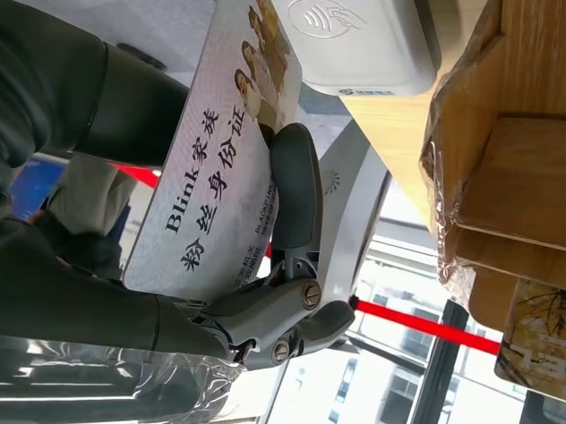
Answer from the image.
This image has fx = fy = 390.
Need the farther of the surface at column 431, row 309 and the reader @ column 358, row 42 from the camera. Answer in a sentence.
In this photo, of the surface at column 431, row 309 and the reader @ column 358, row 42, the more distant one is the surface at column 431, row 309.

